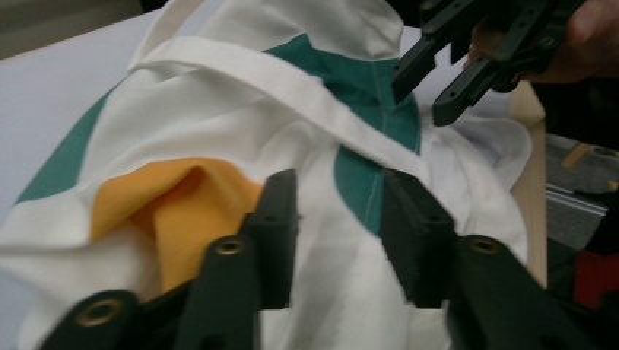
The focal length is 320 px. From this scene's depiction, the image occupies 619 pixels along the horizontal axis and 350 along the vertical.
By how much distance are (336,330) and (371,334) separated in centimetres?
1.3

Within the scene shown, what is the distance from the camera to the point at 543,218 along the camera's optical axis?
239 millimetres

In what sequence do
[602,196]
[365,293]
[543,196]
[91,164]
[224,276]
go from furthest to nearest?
[602,196] → [543,196] → [91,164] → [365,293] → [224,276]

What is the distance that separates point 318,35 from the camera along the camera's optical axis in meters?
0.276

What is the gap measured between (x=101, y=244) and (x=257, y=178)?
7.5 cm

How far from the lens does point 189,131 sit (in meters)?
0.157

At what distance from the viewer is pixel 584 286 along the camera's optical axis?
0.250m

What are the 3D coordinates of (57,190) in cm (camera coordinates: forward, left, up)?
(14.7, 11.8, -0.7)

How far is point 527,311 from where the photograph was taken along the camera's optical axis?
0.167 ft

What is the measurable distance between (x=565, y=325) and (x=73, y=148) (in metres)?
0.195

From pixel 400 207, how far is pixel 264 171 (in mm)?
95

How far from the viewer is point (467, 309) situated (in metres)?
0.060

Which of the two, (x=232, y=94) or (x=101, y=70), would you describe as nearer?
(x=232, y=94)

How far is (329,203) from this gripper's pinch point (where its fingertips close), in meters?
0.031

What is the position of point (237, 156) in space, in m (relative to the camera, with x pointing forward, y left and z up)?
(0.164, 0.037, 0.010)

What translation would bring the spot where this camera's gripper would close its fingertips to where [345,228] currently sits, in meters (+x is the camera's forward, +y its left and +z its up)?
(0.023, -0.006, -0.015)

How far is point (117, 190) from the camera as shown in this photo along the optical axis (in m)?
0.134

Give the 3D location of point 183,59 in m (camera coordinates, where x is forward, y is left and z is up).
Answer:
(0.169, 0.068, 0.062)

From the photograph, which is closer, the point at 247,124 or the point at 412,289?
the point at 412,289

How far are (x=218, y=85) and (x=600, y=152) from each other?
159.3cm

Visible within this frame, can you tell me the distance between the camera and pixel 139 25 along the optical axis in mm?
424

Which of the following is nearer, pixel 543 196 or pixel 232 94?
pixel 232 94

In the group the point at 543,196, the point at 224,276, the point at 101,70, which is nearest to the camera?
the point at 224,276

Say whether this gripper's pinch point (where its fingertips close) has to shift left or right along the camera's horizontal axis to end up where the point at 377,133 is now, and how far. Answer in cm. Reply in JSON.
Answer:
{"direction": "right", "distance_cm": 2.6}

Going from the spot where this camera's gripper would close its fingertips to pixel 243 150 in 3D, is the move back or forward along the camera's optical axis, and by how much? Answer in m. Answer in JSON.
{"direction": "forward", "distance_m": 0.052}

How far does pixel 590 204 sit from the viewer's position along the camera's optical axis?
102.2cm

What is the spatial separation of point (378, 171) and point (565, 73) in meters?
0.215
